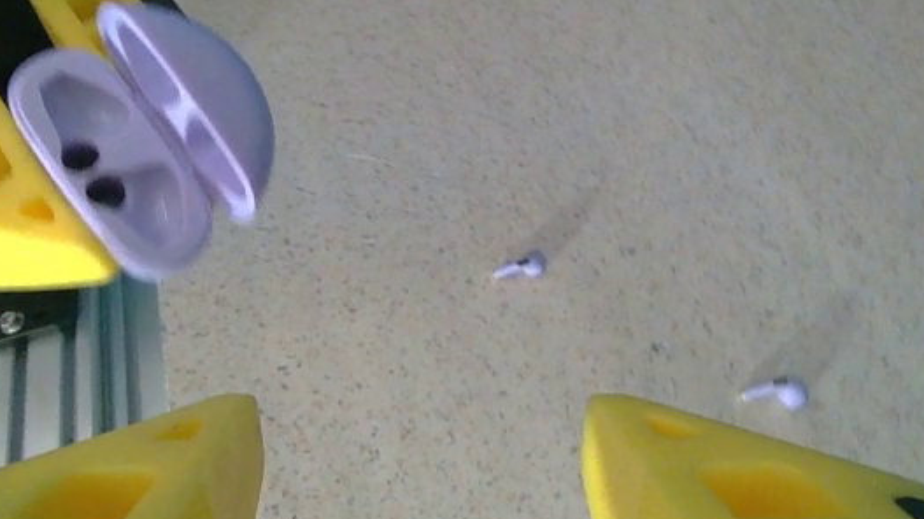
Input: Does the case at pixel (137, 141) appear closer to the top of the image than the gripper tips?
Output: yes
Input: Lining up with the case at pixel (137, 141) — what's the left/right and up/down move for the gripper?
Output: 5.5cm to the left, then 1.9cm up
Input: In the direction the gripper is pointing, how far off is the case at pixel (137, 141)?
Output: 5.5cm
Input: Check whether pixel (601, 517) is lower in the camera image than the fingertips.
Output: yes
